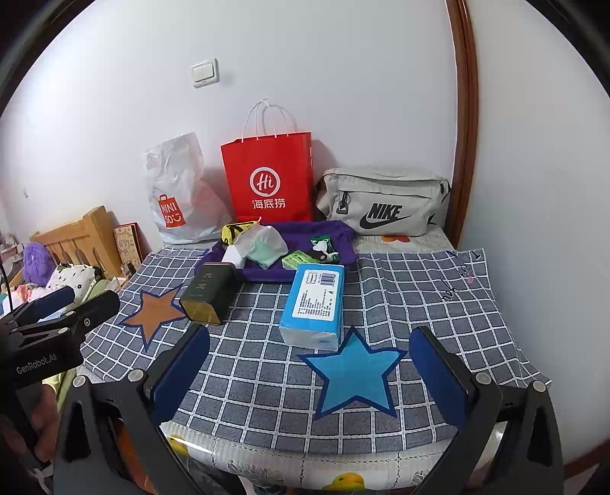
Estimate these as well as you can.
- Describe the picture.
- An open gripper faces a checked cloth with two star shapes, a dark box and a blue-and-white pack on it, with several bags against a white wall behind.
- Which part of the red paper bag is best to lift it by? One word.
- Handles
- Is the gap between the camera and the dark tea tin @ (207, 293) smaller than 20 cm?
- nope
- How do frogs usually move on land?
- Most frogs move on land by hopping or jumping.
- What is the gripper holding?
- The gripper isn't holding anything; its jaws are open.
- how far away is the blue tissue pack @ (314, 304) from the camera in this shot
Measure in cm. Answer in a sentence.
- That's 37.1 cm.
